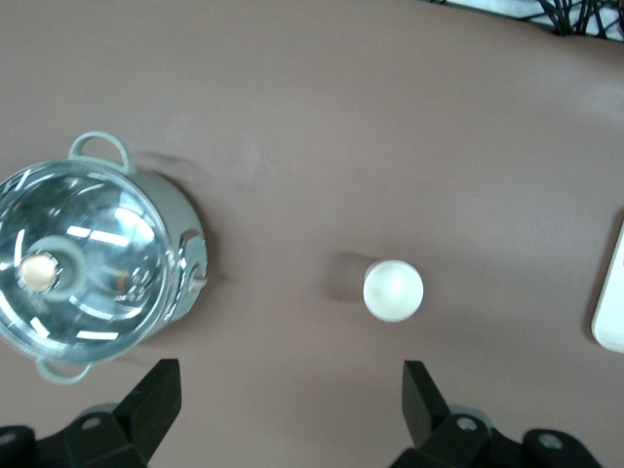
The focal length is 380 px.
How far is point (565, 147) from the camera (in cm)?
55.0
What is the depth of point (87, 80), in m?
0.550
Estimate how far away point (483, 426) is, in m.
0.103
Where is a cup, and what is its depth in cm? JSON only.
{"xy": [392, 289], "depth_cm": 48.8}
